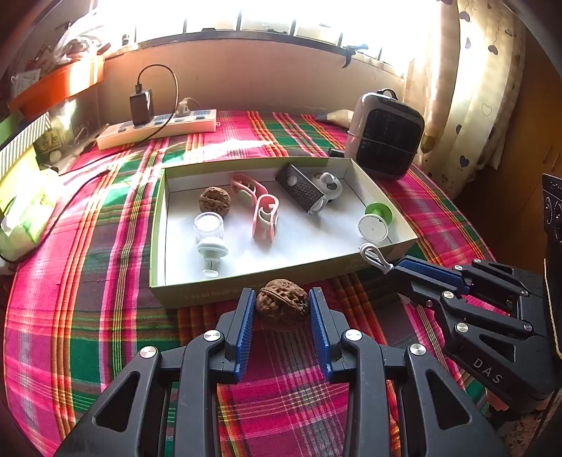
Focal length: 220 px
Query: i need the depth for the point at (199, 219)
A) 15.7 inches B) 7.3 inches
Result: B)
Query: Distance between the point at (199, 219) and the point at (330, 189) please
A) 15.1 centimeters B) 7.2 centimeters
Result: A)
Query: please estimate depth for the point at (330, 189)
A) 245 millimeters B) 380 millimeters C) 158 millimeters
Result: A)
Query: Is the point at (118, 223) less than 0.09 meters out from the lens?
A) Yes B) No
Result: B)
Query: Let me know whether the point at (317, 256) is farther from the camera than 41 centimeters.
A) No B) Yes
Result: A)
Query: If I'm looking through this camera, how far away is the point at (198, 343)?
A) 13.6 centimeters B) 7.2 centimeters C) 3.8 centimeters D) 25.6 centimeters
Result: B)
